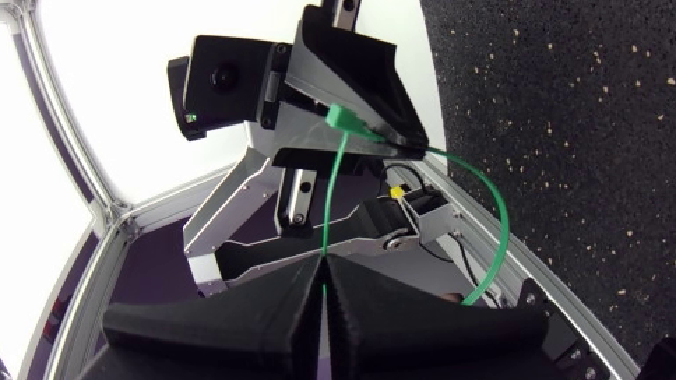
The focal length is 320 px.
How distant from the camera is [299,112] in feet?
0.409

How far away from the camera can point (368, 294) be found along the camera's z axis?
64mm

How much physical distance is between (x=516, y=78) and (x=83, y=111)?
900mm

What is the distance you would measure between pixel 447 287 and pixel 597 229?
4.373ft

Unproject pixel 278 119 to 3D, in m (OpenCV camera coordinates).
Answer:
(-0.027, -0.032, 0.140)

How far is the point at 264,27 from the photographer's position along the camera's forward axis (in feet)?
2.140

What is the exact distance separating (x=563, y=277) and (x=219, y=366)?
35.4cm

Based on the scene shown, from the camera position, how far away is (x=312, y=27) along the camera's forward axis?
0.126 meters

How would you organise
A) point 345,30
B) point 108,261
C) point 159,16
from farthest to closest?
point 108,261, point 159,16, point 345,30

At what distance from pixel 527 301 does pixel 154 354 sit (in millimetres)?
371

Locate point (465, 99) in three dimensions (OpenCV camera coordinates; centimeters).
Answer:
(15.6, -10.8, 35.4)

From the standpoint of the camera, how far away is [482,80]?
304 mm

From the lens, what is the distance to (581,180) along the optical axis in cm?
21.2

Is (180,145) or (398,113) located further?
(180,145)

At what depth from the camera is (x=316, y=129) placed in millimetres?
114

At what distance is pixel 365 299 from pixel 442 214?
424 mm

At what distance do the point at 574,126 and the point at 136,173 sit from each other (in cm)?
90.2

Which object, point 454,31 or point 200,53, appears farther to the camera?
point 454,31

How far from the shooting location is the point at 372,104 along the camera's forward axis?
92 mm

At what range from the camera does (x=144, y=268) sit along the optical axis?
148.2 cm

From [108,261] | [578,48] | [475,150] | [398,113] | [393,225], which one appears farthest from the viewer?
[108,261]

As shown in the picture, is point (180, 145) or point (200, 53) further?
point (180, 145)

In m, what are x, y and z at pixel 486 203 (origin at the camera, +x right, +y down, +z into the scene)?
(0.202, 0.019, 0.398)
